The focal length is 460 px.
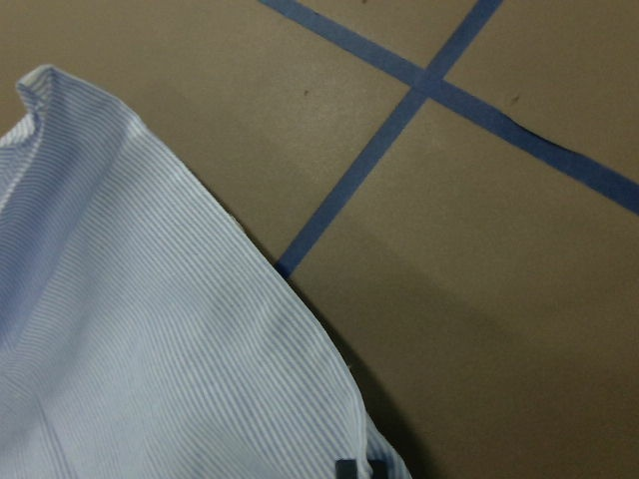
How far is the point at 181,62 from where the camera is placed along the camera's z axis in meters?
0.279

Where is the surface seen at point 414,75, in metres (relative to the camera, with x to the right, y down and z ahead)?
(0.044, -0.076, 0.214)

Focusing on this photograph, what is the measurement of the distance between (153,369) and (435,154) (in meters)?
0.170

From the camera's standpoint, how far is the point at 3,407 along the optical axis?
0.883 feet

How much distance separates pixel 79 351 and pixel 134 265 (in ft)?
0.189

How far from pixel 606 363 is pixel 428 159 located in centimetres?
10.3

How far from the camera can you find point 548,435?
162mm

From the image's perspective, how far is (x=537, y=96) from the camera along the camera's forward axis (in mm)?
189

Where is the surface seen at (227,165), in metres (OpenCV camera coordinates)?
(-0.050, -0.039, 0.247)

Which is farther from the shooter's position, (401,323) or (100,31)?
(100,31)

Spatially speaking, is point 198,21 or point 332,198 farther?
point 198,21

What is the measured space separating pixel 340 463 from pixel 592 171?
14.3 centimetres

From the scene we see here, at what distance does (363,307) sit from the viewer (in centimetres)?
19.8

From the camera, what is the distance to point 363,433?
6.86 inches

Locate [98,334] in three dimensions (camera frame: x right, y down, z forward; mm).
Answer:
(-120, 53, 250)

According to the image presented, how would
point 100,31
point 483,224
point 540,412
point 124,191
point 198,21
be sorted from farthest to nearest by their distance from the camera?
point 100,31 → point 198,21 → point 124,191 → point 483,224 → point 540,412

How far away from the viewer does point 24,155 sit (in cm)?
24.8

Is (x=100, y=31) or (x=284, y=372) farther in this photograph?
(x=100, y=31)

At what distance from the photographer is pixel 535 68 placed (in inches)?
7.57

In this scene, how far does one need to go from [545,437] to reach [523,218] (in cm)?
8.0

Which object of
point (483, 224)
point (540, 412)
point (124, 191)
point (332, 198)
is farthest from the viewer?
point (124, 191)

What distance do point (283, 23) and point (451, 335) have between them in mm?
187

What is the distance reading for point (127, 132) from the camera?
255 millimetres
